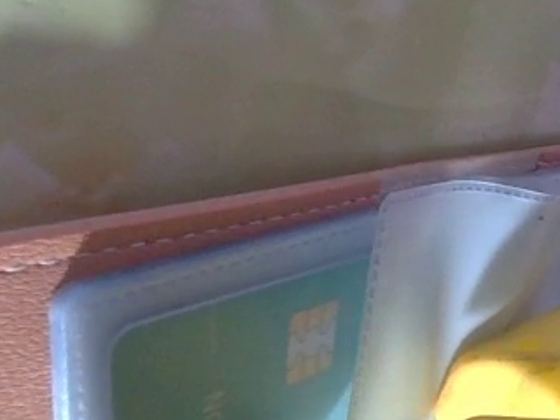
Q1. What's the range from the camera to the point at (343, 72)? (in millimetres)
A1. 92 mm.

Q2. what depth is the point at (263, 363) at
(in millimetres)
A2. 93 mm.

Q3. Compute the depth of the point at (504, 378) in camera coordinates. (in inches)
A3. 4.6 in.

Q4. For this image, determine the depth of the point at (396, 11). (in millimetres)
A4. 94 mm.

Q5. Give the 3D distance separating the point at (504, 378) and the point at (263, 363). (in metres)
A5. 0.050 m.

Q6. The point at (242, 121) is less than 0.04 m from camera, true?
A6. No.

